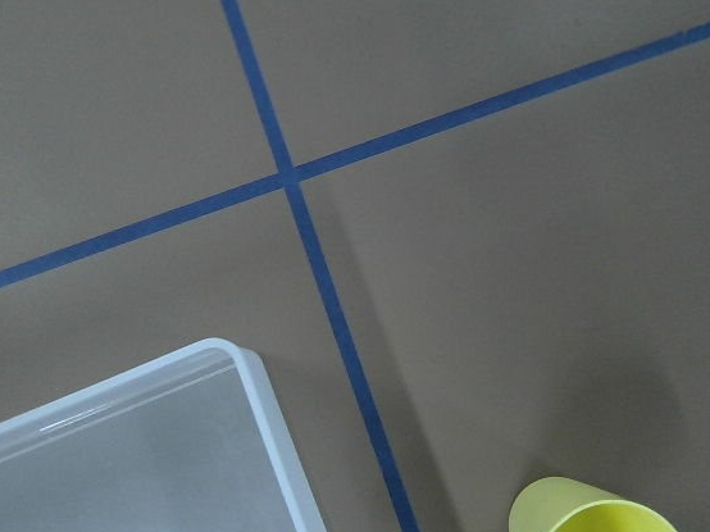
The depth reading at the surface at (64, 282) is 36.7 centimetres.
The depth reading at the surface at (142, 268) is 36.9 centimetres.
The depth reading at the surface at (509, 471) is 36.2 centimetres.
